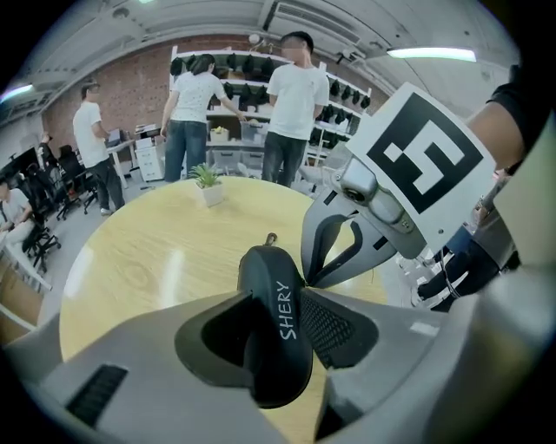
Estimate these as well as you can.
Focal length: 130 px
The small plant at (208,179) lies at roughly 9.5 inches from the camera.
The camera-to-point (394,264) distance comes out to 47.5 inches.
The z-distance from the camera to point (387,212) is 3.3 inches.
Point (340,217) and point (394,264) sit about 69.8 inches from each other.
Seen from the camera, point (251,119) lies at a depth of 61.8 inches.
